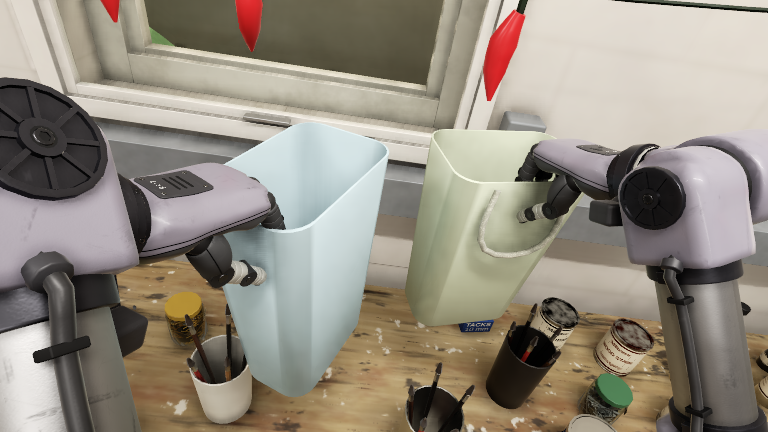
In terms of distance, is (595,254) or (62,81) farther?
(595,254)

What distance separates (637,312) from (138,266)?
4.645 feet

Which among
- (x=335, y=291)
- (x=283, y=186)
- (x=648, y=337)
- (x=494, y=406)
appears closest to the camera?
(x=335, y=291)

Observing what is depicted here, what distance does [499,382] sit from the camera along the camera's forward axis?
829mm

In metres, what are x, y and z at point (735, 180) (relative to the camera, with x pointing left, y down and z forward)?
(-0.230, -0.023, 0.265)

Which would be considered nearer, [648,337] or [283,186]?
[283,186]

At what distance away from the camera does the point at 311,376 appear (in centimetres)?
51.2

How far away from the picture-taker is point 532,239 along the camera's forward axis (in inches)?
22.04

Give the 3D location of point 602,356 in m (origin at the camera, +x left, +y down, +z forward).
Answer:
(-0.519, 0.334, 0.966)

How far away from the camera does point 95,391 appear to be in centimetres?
14.0

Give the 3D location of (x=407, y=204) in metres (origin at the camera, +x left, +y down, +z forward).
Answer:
(-0.055, -0.027, 0.945)

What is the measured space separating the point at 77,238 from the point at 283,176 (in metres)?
0.365

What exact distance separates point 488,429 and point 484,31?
0.781 metres

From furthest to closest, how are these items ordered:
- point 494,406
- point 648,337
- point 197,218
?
point 648,337
point 494,406
point 197,218

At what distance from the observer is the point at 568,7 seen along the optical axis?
0.751m

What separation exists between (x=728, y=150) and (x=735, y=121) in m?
0.792

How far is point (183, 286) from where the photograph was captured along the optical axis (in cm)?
98.8

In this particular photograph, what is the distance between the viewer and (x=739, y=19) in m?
0.753

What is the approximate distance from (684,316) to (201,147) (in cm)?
89.7

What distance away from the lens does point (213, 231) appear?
27.8 centimetres

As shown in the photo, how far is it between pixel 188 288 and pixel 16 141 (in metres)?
0.942

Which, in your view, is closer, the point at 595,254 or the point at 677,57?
the point at 677,57

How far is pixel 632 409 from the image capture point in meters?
0.895
